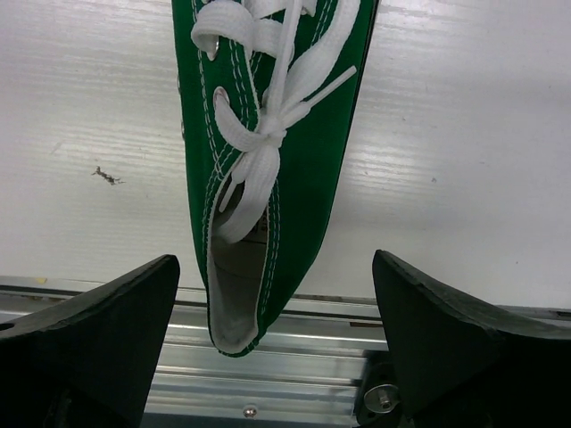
> Quick check: fingertips to the green canvas sneaker, along the approach axis, how far? I need it in inches. Use a full sentence.
Along where the gripper points, the separation between its tips and the green canvas sneaker is 0.6 in.
